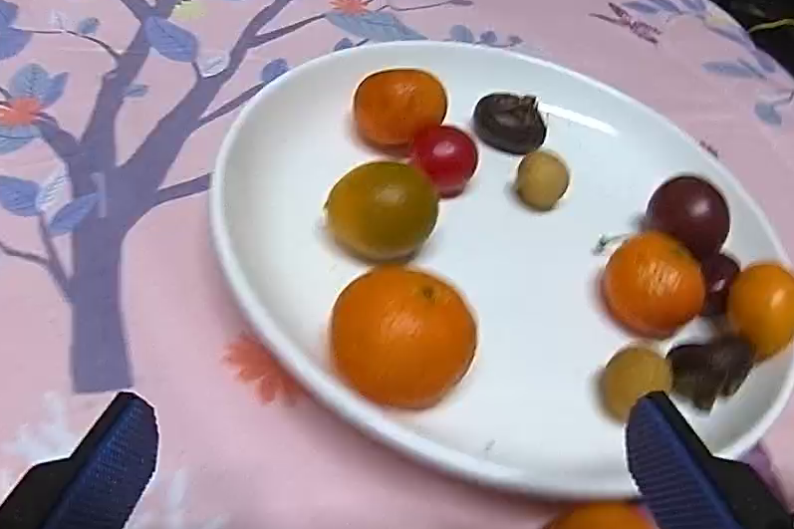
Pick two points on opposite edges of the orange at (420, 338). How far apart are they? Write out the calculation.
True span ≈ 4.4 cm
Edges: (330, 329), (476, 345)
Span in pixels = √((476 − 330)² + (345 − 329)²) = 147 px
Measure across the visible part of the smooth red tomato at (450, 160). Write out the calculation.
True span ≈ 3.0 cm
Edges: (423, 130), (469, 180)
Span in pixels = √((469 − 423)² + (180 − 130)²) = 68 px
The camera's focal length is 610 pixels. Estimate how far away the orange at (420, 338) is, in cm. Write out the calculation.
Distance = focal length × true span ÷ span in pixels = 610 × 4.4 ÷ 147 = 18.3 cm
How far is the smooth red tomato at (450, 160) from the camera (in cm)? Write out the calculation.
Distance = focal length × true span ÷ span in pixels = 610 × 3.0 ÷ 68 = 26.9 cm
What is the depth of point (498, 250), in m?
0.257
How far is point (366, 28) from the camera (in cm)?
38.5
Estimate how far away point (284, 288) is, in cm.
21.4
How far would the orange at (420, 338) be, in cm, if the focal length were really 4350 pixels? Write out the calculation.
Distance = focal length × true span ÷ span in pixels = 4350 × 4.4 ÷ 147 = 130.2 cm
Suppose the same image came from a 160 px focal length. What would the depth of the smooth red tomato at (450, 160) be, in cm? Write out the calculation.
Distance = focal length × true span ÷ span in pixels = 160 × 3.0 ÷ 68 = 7.1 cm
